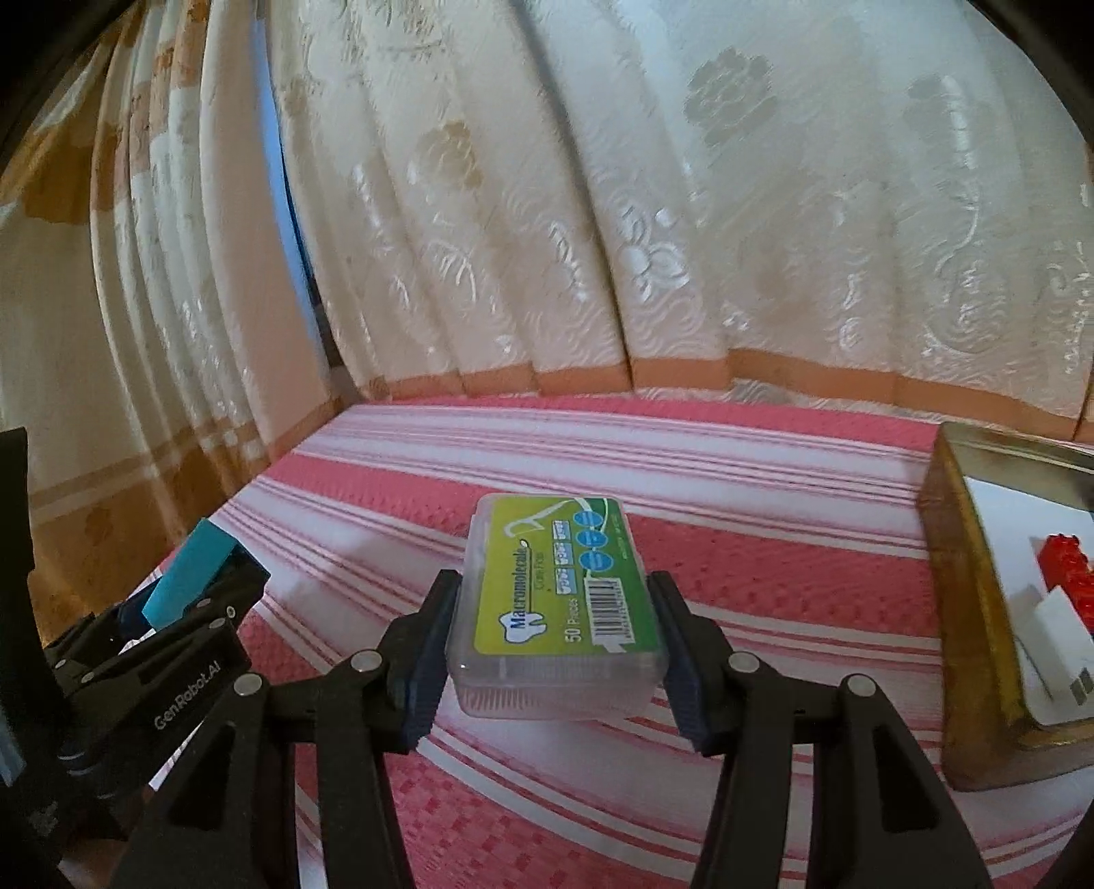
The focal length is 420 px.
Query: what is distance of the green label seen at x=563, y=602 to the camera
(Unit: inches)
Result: around 4.0 in
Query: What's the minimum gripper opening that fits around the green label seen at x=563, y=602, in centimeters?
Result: around 4.2 cm
